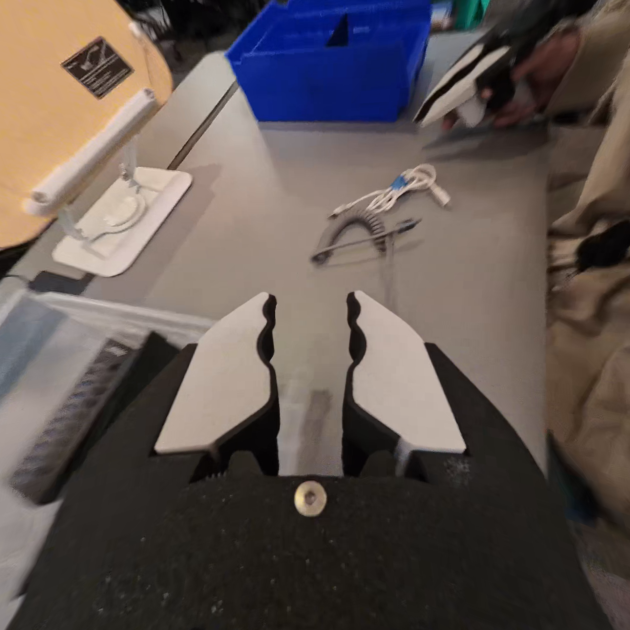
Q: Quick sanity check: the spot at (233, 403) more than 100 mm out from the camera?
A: No.
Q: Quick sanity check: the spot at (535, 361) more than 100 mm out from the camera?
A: Yes.
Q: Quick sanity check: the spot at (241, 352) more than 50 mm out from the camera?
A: Yes.
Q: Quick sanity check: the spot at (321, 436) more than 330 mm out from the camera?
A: No.
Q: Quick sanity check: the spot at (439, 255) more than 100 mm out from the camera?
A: Yes.
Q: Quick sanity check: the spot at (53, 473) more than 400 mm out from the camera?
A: No.
